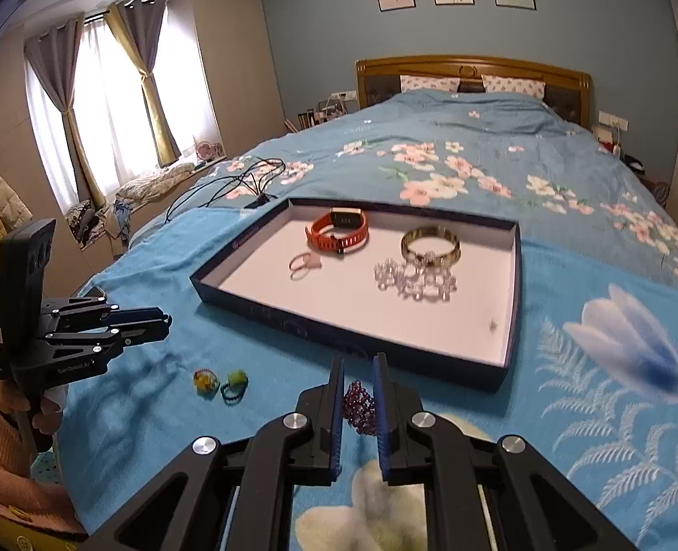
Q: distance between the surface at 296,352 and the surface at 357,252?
Around 134mm.

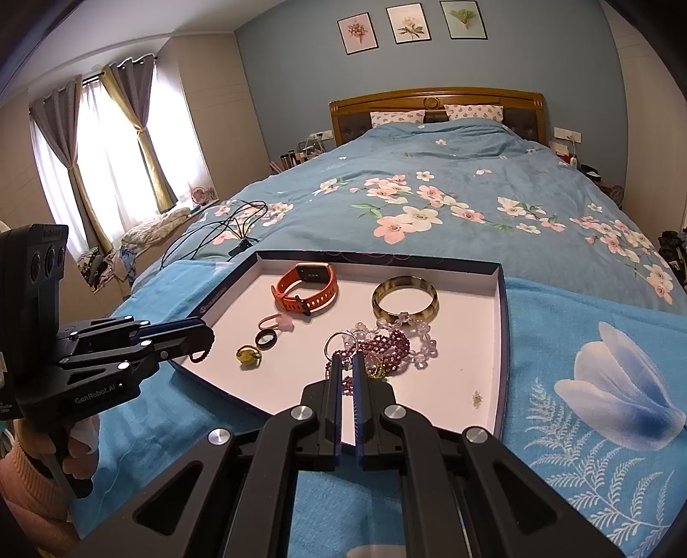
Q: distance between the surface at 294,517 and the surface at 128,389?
Around 121mm.

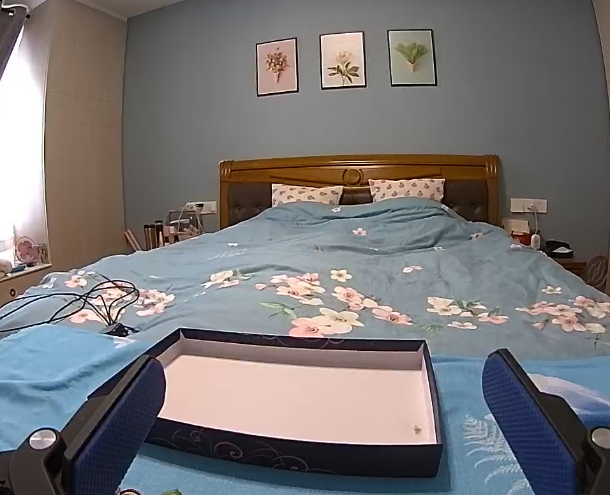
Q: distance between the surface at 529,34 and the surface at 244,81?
Around 1962mm.

